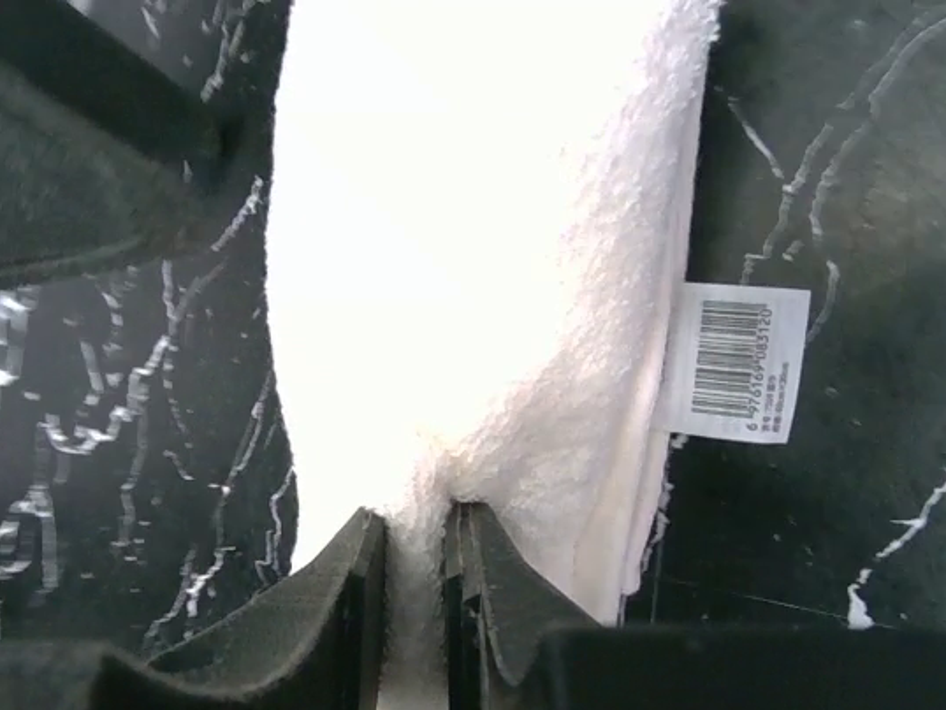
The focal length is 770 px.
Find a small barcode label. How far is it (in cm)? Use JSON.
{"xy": [735, 361], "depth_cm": 15.2}
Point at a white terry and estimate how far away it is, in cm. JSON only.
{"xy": [472, 264], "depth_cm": 12.6}
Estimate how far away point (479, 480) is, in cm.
13.6
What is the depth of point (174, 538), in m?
0.251
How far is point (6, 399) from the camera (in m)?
0.294
